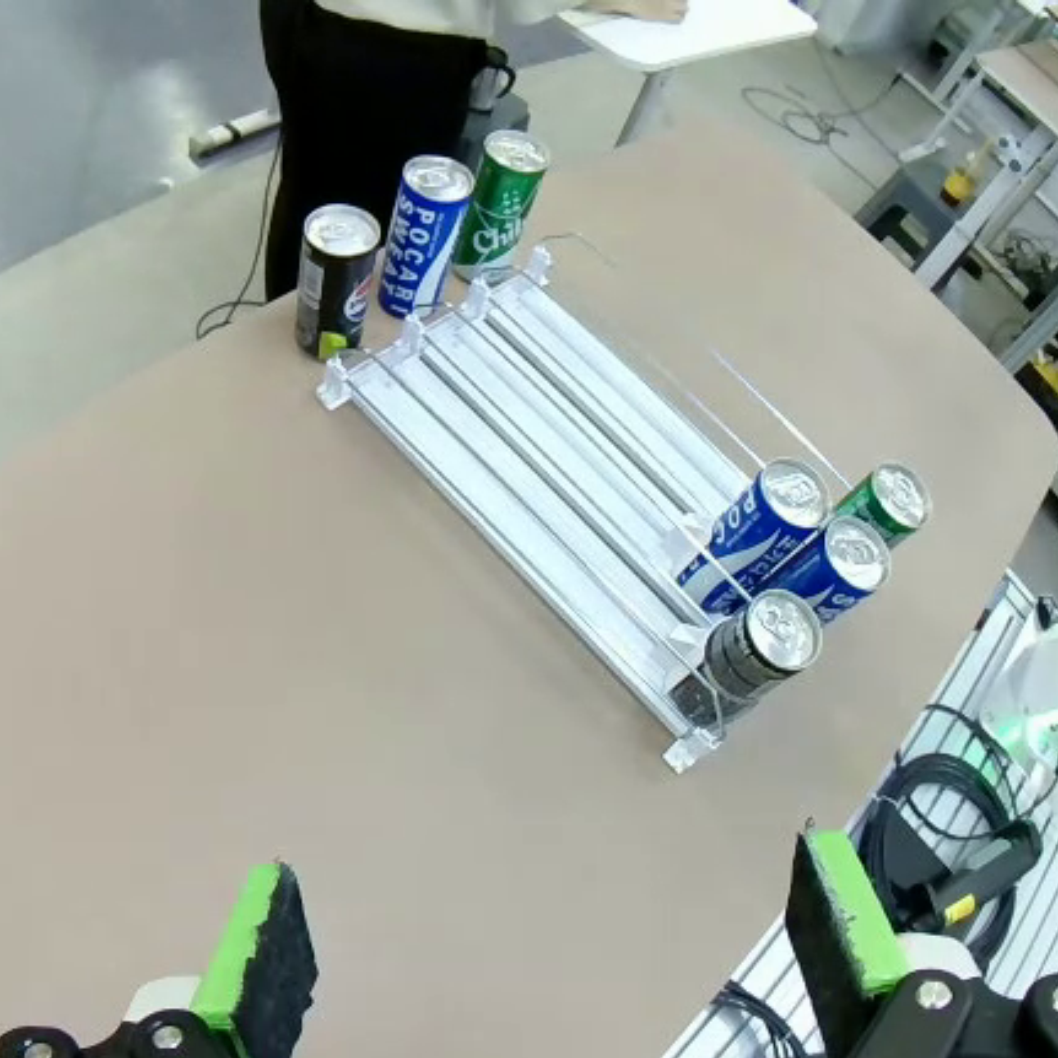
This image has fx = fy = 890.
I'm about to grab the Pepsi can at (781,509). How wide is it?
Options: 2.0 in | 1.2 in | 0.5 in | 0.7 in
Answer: 2.0 in
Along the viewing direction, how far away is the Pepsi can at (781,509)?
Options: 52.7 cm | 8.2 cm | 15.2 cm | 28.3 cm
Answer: 52.7 cm
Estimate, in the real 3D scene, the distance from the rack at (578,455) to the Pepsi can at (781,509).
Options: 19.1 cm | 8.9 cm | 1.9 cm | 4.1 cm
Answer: 19.1 cm
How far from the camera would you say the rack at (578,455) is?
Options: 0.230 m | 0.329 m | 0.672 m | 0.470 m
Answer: 0.672 m
